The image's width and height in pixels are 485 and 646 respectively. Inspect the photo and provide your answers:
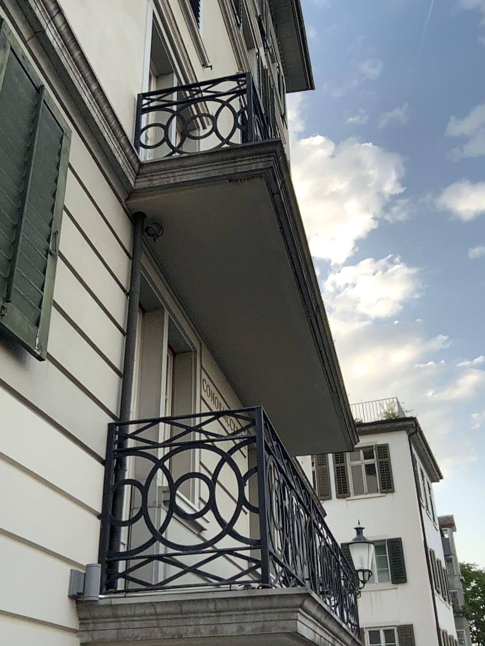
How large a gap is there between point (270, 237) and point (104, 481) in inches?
81.9

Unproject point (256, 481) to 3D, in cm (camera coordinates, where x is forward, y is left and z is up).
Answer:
(357, -7, -79)

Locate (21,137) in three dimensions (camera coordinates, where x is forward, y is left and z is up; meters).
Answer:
(3.13, 0.99, 0.83)

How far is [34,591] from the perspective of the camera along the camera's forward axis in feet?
9.66

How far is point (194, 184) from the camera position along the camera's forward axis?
14.7ft

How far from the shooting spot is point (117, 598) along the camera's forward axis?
3245mm

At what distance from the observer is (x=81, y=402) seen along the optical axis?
144 inches

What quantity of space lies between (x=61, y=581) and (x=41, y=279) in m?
1.33

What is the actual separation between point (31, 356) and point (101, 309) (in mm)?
1028

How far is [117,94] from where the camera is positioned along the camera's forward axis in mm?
4842

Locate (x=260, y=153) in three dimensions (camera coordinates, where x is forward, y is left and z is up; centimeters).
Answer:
(445, -11, 107)

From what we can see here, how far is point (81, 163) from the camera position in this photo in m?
3.93

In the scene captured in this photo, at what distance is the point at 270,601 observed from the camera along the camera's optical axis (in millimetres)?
3206

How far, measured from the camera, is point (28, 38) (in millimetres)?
3324

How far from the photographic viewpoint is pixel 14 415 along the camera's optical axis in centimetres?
294
